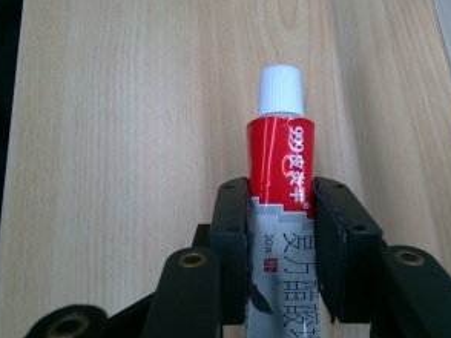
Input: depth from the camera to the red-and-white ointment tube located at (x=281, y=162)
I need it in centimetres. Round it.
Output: 9 cm
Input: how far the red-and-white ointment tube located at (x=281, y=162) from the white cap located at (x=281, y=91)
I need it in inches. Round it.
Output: 1 in
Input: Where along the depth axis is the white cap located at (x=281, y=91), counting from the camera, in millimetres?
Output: 102 mm
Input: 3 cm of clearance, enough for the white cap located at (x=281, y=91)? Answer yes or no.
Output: yes
